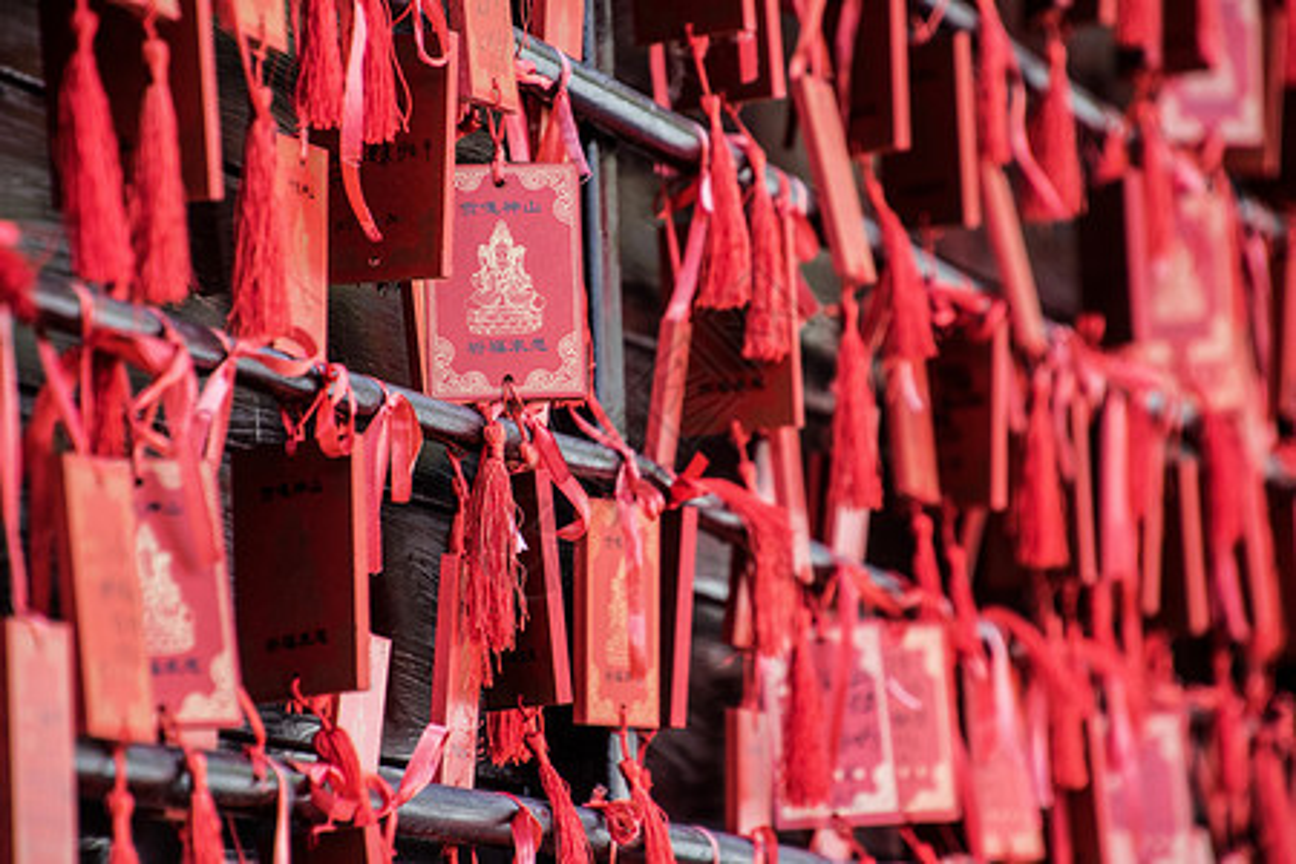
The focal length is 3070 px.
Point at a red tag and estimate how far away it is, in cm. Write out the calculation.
Location: (105, 600)
Opposite edges: (90, 456), (122, 738)
Apparent span = sqrt((122 - 90)^2 + (738 - 456)^2) = 284 px
Physical span ≈ 11.6 cm
Distance from the camera = focal length * physical span / apparent span = 3070 * 11.6 / 284 = 125.4 cm
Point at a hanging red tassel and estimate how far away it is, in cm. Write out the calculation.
Location: (159, 191)
Opposite edges: (151, 21), (162, 303)
Apparent span = sqrt((162 - 151)^2 + (303 - 21)^2) = 282 px
Physical span ≈ 12.0 cm
Distance from the camera = focal length * physical span / apparent span = 3070 * 12.0 / 282 = 130.6 cm
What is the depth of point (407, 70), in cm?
147.4
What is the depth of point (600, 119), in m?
1.69
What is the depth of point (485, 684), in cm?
153.1
